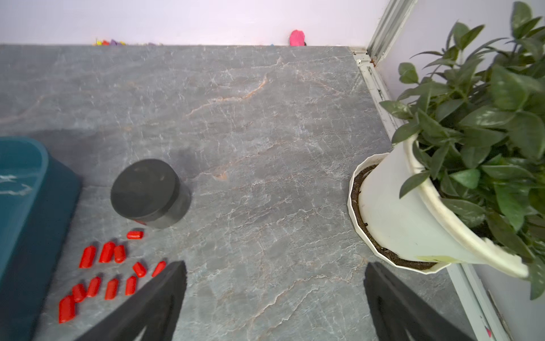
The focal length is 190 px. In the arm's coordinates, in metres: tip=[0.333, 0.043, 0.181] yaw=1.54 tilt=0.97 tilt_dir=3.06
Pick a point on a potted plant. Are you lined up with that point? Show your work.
Potted plant: pixel (447, 199)
Spot straight below the gripper: (263, 276)
Error right in the image ≈ 0.140 m
Error up in the image ≈ 0.052 m
Image right, in the arm's axes = (cos(yaw), sin(yaw)) = (cos(1.54), sin(1.54)) = (0.031, 1.000)
Image up, in the arm's axes = (-sin(yaw), cos(yaw)) = (-1.000, 0.031)
Move = error right × image right + error up × image up = 0.140 × (0.031, 1.000) + 0.052 × (-1.000, 0.031) = (-0.048, 0.142) m
Goal = tip + move = (0.333, 0.043) + (-0.048, 0.142) = (0.285, 0.185) m
Length of the move = √((-0.048)² + 0.142²) = 0.150 m
Lined up (within 0.02 m)? 0.150 ≥ 0.02, so no
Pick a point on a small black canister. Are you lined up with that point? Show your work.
Small black canister: pixel (150, 197)
Spot straight below the gripper: (263, 276)
Error right in the image ≈ -0.132 m
Error up in the image ≈ 0.072 m
Image right, in the arm's axes = (cos(yaw), sin(yaw)) = (cos(1.54), sin(1.54)) = (0.031, 1.000)
Image up, in the arm's axes = (-sin(yaw), cos(yaw)) = (-1.000, 0.031)
Move = error right × image right + error up × image up = -0.132 × (0.031, 1.000) + 0.072 × (-1.000, 0.031) = (-0.076, -0.130) m
Goal = tip + move = (0.333, 0.043) + (-0.076, -0.130) = (0.257, -0.087) m
Length of the move = √((-0.076)² + (-0.130)²) = 0.151 m
Lined up (within 0.02 m)? 0.151 ≥ 0.02, so no
